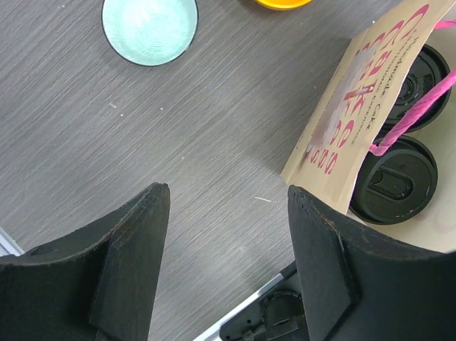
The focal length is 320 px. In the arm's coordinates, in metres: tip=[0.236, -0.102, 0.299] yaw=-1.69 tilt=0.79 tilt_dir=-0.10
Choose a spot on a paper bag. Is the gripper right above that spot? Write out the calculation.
Paper bag: at (324, 164)
Where the gripper would land: (234, 146)
Gap right in the picture: about 0.073 m
Gap up in the picture: about -0.001 m
Picture right, in the arm's axes = (cos(yaw), sin(yaw)) = (cos(-1.69), sin(-1.69)) = (-0.119, -0.993)
Picture up, in the arm's axes = (-sin(yaw), cos(yaw)) = (0.993, -0.119)
Move = gap right * picture right + gap up * picture up = 0.073 * (-0.119, -0.993) + (-0.001) * (0.993, -0.119) = (-0.010, -0.072) m
New position = tip + move = (0.236, -0.102) + (-0.010, -0.072) = (0.226, -0.174) m
Distance to move = sqrt((-0.010)^2 + (-0.072)^2) = 0.073 m
Lined up (within 0.02 m)? 0.073 >= 0.02, so no
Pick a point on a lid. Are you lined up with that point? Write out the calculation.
Lid: at (397, 182)
Where the gripper would land: (234, 146)
Gap right in the picture: about 0.146 m
Gap up in the picture: about -0.022 m
Picture right, in the arm's axes = (cos(yaw), sin(yaw)) = (cos(-1.69), sin(-1.69)) = (-0.119, -0.993)
Picture up, in the arm's axes = (-sin(yaw), cos(yaw)) = (0.993, -0.119)
Move = gap right * picture right + gap up * picture up = 0.146 * (-0.119, -0.993) + (-0.022) * (0.993, -0.119) = (-0.039, -0.142) m
New position = tip + move = (0.236, -0.102) + (-0.039, -0.142) = (0.197, -0.244) m
Distance to move = sqrt((-0.039)^2 + (-0.142)^2) = 0.147 m
Lined up (within 0.02 m)? 0.147 >= 0.02, so no
